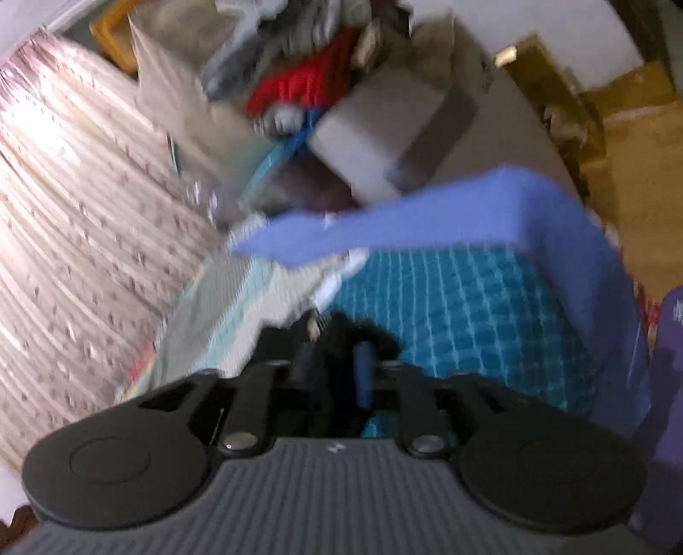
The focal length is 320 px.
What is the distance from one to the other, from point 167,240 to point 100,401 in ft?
2.673

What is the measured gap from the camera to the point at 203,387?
0.077 metres

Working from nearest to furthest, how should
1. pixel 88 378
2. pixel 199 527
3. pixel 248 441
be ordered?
pixel 199 527
pixel 248 441
pixel 88 378

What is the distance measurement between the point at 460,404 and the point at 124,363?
4.864ft

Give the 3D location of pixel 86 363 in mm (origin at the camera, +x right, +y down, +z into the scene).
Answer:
(-1125, 373, 1039)

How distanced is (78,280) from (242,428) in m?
1.460

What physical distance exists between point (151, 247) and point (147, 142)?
464 millimetres

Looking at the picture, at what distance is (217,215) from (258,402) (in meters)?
1.358

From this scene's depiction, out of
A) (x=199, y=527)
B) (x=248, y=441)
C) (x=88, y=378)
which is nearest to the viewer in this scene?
(x=199, y=527)

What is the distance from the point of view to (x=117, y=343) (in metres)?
1.117

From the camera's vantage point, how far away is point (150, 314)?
3.905ft

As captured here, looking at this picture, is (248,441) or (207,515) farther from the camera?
(248,441)

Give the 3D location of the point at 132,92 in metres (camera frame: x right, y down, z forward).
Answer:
(-0.920, -0.830, 1.003)

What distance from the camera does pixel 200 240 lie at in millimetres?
1272

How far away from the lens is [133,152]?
1.069 meters

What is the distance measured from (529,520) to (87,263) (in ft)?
4.901

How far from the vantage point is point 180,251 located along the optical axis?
123.4 centimetres

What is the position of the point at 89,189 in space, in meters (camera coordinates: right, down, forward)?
(-1.067, -0.384, 0.999)

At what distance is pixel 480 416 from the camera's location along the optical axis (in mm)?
62

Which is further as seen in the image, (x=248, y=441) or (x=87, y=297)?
(x=87, y=297)

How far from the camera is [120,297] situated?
112.0cm

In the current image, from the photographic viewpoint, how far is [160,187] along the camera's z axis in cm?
115.4

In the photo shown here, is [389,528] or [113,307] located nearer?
[389,528]
